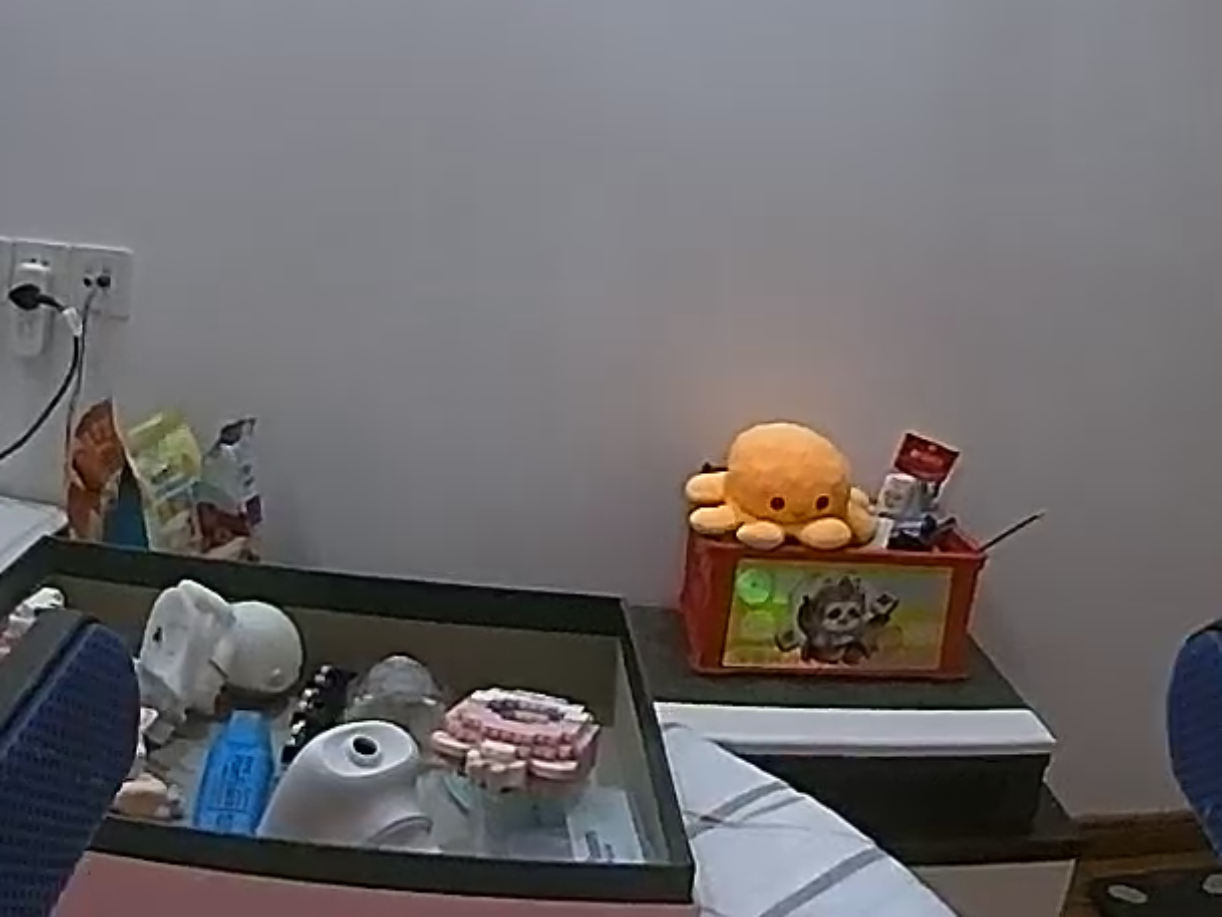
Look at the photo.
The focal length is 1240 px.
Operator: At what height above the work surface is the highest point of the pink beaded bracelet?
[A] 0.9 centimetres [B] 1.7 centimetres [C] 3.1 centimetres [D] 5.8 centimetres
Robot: D
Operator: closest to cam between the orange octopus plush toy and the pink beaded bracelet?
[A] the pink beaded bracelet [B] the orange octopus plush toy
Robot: A
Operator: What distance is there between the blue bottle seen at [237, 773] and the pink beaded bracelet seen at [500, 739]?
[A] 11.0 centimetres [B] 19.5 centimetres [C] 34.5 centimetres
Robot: A
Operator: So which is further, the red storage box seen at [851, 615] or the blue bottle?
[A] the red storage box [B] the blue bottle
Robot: A
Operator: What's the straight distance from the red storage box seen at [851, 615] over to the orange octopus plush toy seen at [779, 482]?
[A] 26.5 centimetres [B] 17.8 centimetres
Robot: B
